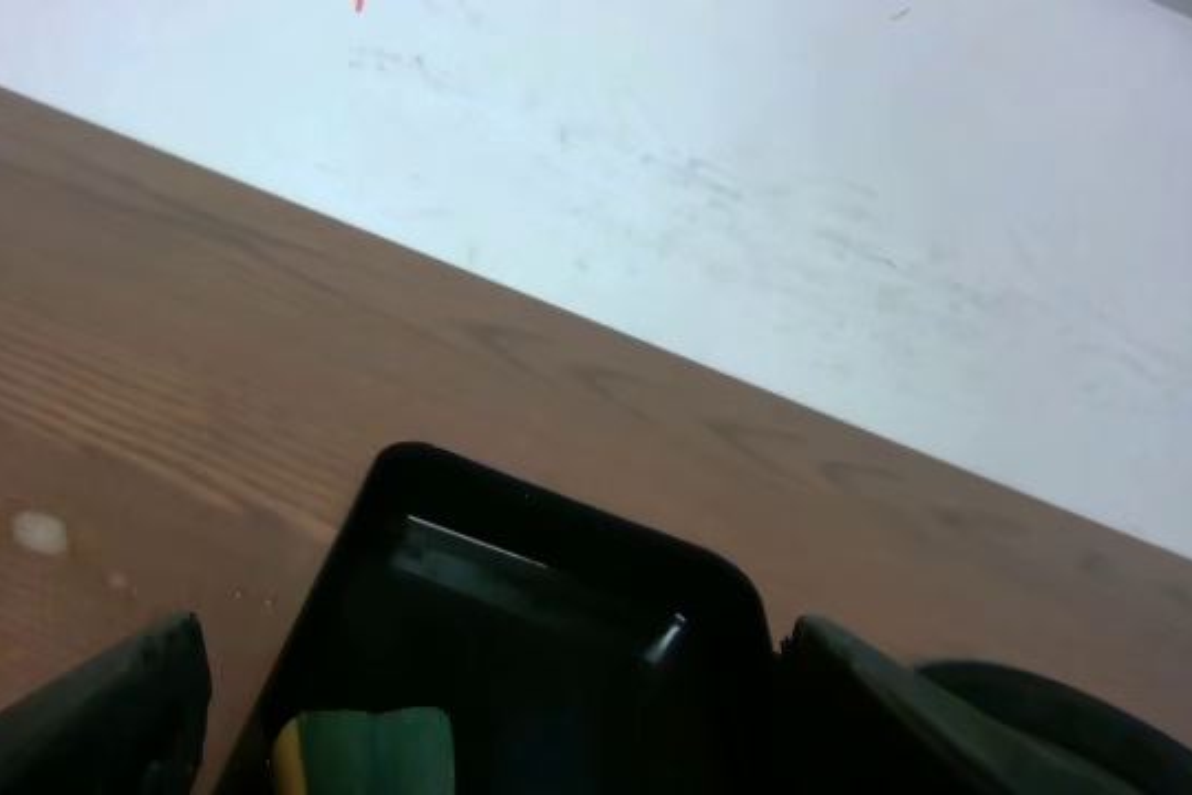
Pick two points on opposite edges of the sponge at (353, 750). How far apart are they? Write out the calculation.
Actual span ≈ 5.9 cm
Opposite edges: (274, 750), (453, 750)
Span in pixels = 453 - 274 = 179 px
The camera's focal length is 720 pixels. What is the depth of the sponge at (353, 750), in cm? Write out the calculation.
Distance = focal length × actual span / span in pixels = 720 × 5.9 / 179 = 23.7 cm
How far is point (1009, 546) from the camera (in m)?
0.555
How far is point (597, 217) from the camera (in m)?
0.551
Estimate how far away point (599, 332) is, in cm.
59.9
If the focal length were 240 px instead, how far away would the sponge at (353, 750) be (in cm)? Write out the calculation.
Distance = focal length × actual span / span in pixels = 240 × 5.9 / 179 = 7.9 cm
